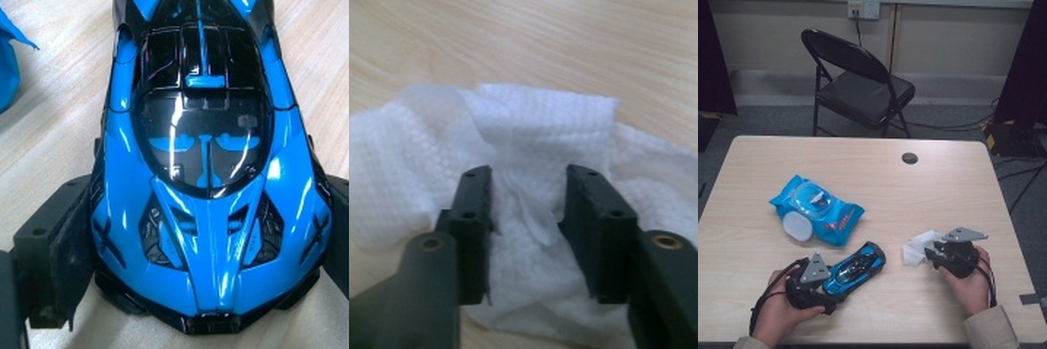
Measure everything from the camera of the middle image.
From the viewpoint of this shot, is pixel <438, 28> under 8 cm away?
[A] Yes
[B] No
B
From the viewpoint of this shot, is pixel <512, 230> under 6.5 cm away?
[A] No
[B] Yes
A
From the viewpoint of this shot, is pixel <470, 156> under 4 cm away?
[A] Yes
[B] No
B
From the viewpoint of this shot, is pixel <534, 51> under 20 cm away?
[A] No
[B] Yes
B
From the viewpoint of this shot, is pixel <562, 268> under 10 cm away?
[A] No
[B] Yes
B
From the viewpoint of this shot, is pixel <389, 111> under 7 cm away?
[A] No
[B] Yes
A
